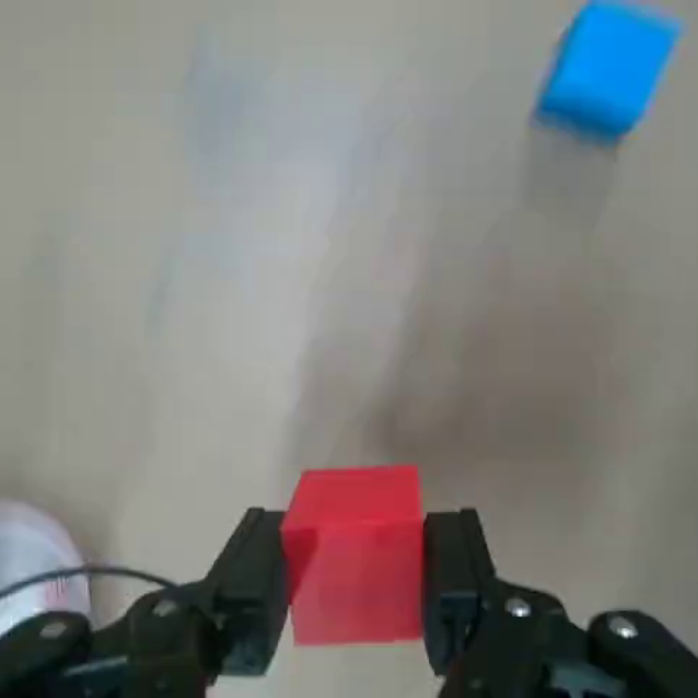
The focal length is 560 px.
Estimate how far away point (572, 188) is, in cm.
24.2
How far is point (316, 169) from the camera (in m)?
0.242
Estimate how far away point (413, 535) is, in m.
0.126
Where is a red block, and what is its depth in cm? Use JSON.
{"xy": [354, 522], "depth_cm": 12.6}
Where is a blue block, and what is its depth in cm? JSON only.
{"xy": [615, 50], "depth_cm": 20.6}
